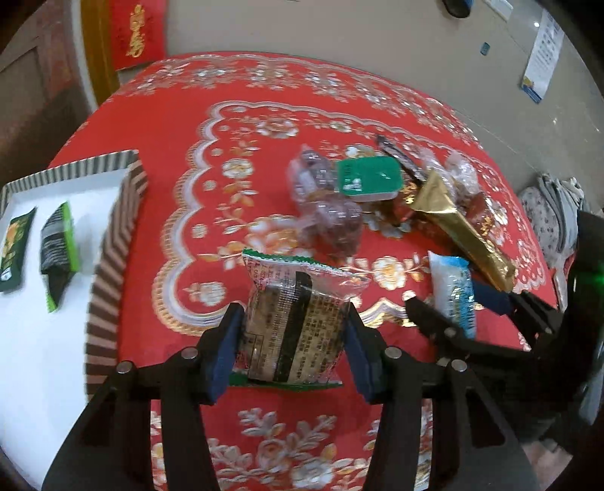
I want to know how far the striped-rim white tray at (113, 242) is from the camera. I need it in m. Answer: 0.116
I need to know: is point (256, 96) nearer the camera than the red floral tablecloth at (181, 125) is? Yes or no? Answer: no
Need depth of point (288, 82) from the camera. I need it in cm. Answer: 31.7
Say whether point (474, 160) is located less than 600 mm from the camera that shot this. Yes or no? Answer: yes
